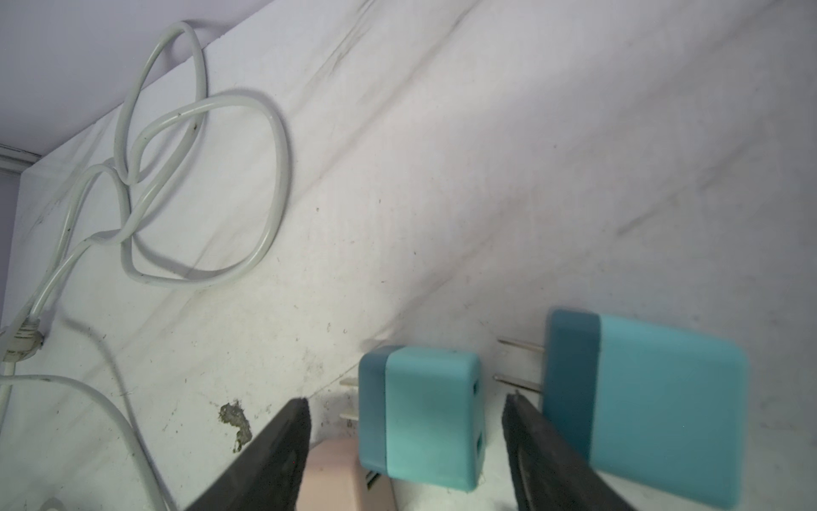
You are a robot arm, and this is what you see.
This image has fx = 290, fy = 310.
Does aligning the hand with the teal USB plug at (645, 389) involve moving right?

yep

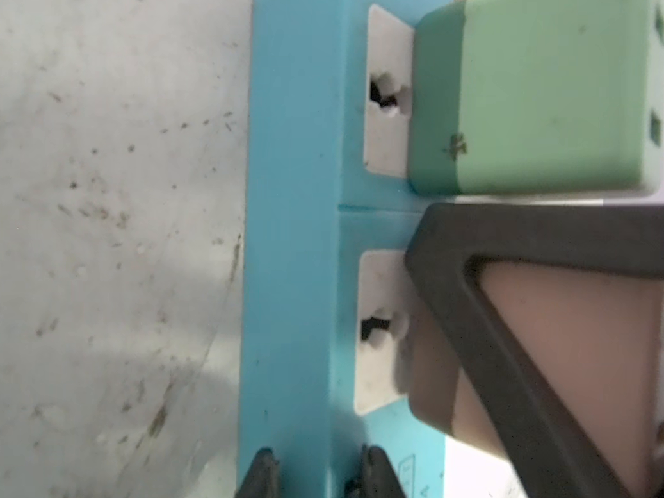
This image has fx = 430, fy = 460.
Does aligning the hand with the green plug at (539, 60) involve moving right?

yep

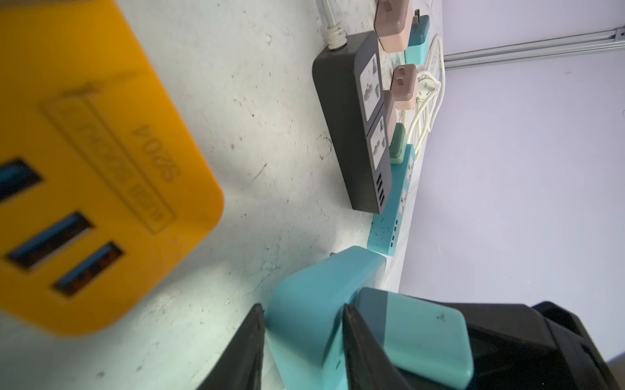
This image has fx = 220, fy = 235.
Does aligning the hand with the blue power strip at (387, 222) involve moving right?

yep

